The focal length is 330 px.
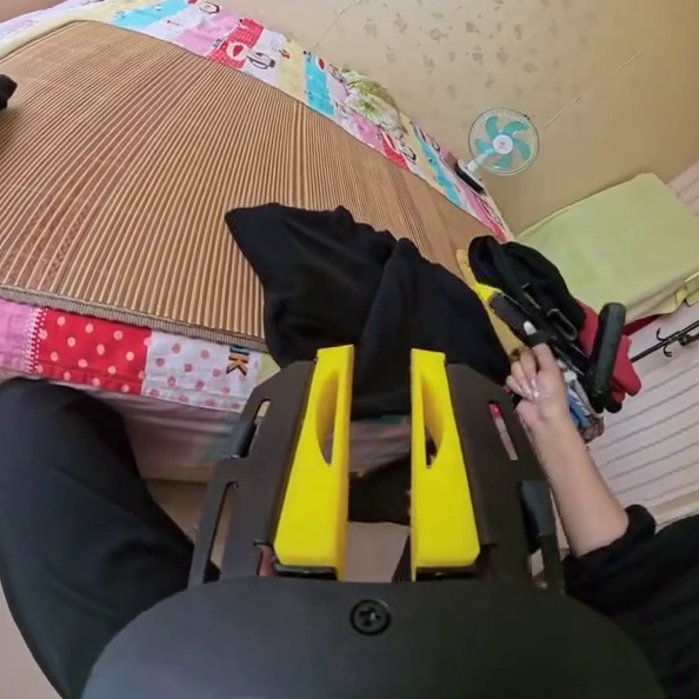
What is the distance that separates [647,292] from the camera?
1.878 meters

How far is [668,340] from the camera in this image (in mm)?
1900

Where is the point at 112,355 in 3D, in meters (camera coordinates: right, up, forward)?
(-0.268, -0.005, 0.327)

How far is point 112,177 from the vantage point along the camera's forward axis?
40.9 centimetres

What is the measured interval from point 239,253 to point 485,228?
1410 millimetres

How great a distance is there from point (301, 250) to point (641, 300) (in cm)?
274.1

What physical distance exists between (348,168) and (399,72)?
51.53 inches

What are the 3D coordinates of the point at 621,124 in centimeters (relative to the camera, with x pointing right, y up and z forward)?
(208.5, 183.4, 170.3)

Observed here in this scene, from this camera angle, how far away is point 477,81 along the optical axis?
1.617 metres

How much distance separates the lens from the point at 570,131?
72.70 inches

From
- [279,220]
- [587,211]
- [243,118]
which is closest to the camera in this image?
[279,220]

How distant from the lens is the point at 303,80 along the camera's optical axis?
3.678ft

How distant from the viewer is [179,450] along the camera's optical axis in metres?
0.477

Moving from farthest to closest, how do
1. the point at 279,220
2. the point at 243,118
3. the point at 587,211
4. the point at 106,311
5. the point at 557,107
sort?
the point at 587,211
the point at 557,107
the point at 243,118
the point at 279,220
the point at 106,311

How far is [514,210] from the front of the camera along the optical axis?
251.9cm

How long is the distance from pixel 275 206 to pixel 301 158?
14.30 inches

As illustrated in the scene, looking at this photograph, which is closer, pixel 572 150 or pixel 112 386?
pixel 112 386

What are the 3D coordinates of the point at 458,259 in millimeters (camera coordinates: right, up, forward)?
(361, 306, 1059)

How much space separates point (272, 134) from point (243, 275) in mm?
525

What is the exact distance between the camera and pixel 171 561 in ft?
0.822

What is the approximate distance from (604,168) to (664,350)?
164.1 centimetres

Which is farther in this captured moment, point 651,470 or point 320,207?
point 651,470

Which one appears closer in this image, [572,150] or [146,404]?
[146,404]
